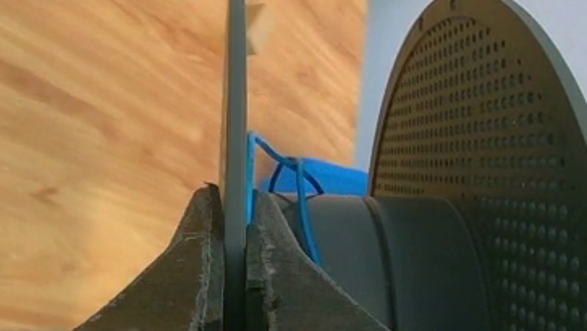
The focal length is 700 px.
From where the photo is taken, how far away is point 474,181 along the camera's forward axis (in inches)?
6.66

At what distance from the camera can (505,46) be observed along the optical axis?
0.158 metres

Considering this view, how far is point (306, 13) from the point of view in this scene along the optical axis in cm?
79.7

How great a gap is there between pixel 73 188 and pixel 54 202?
20mm

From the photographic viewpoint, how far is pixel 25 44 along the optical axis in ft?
1.385

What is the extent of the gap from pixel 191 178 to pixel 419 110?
1.308 ft

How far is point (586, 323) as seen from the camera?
0.405 feet

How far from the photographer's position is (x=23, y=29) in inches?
16.61

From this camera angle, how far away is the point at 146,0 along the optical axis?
531 millimetres

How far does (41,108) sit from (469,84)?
333 mm

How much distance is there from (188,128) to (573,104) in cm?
47.4

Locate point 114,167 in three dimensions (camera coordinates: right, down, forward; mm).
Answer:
(-131, 1, 500)

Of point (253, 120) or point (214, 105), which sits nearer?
point (214, 105)

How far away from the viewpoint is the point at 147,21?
1.750 ft

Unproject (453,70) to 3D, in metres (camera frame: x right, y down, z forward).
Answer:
(0.041, -0.025, 0.186)

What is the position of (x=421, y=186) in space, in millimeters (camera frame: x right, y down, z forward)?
(36, 6, 205)

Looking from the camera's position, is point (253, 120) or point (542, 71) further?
point (253, 120)

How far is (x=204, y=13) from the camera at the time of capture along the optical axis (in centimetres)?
60.8

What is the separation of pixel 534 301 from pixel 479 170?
37 mm

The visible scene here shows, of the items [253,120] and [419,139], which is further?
[253,120]

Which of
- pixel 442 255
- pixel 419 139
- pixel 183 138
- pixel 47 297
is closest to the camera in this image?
pixel 442 255

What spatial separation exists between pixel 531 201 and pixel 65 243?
37.2 centimetres

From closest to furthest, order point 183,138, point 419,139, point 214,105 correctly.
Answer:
1. point 419,139
2. point 183,138
3. point 214,105
